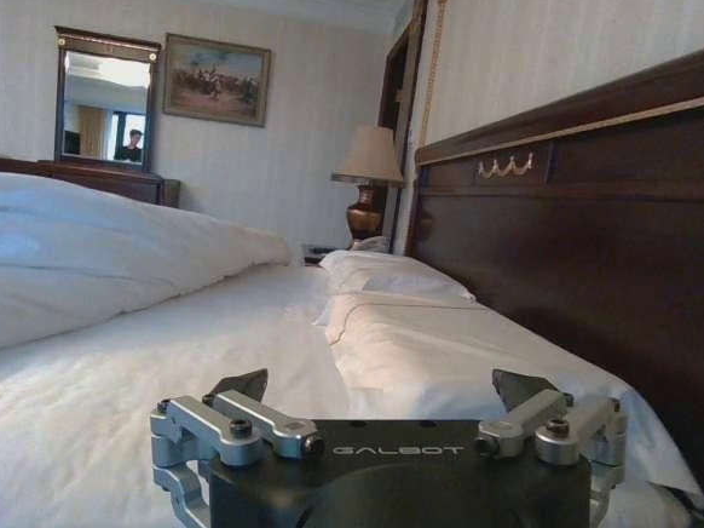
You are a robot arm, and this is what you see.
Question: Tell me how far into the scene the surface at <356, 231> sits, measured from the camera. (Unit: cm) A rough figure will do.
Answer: 278 centimetres, roughly.

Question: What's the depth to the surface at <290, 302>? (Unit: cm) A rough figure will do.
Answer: About 143 centimetres.

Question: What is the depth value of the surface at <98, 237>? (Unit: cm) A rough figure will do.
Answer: Roughly 104 centimetres from the viewpoint.

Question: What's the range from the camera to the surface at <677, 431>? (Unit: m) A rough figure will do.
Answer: Its depth is about 0.69 metres.

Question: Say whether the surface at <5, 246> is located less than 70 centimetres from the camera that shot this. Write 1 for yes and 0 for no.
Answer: 0

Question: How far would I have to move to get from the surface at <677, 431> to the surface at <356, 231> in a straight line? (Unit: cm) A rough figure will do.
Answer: I get 218 centimetres.

